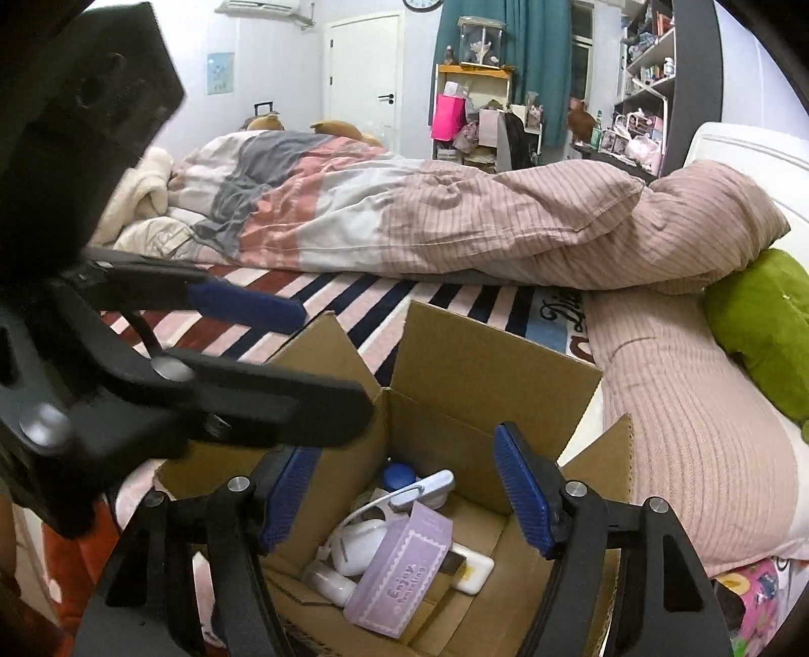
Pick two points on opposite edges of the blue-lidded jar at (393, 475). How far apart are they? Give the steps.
True size ≈ 2.8 cm
Opposite edges: (382, 479), (413, 469)
Size in the image = √((413 - 382)² + (479 - 469)²) = 33 px
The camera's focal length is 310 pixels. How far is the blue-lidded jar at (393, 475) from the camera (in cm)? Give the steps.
Depth = focal length · true size / size in the image = 310 · 2.8 / 33 = 26.3 cm
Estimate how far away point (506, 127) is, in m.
1.44
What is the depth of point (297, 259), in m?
0.54
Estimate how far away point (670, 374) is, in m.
0.27
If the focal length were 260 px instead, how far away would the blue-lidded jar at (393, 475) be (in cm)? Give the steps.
Depth = focal length · true size / size in the image = 260 · 2.8 / 33 = 22.1 cm
